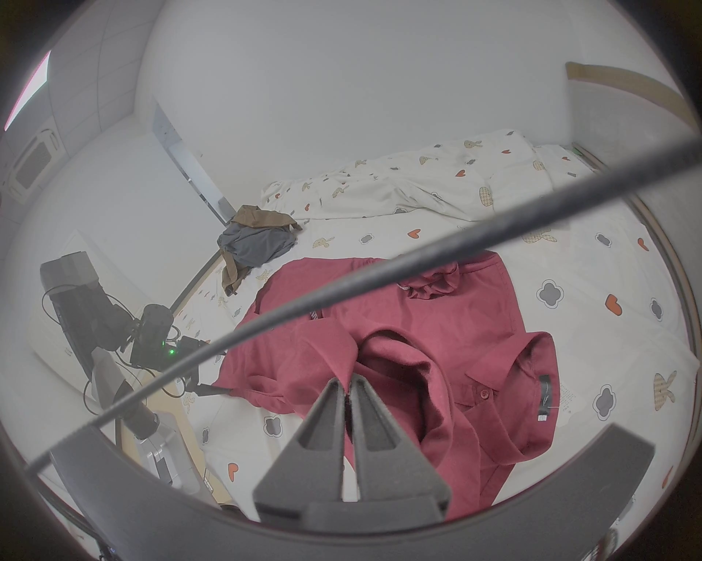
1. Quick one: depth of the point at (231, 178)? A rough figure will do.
158 cm
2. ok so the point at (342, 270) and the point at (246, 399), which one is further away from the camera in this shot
The point at (342, 270)
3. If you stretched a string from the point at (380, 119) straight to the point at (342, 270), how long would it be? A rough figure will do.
88 cm
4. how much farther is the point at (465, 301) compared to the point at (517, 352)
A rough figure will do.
11 cm
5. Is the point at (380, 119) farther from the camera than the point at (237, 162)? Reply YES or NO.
NO
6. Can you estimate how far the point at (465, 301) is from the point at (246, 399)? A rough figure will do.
45 cm
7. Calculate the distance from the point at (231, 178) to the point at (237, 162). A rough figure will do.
25 cm
